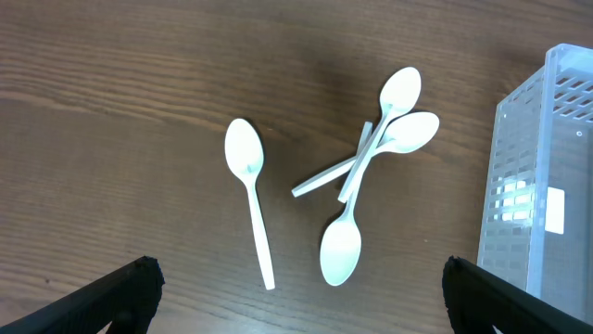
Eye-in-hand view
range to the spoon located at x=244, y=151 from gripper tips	220 millimeters
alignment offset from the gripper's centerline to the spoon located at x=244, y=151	54 millimeters left, 47 millimeters down
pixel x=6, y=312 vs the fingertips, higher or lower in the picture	lower
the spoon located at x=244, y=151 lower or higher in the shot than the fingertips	higher
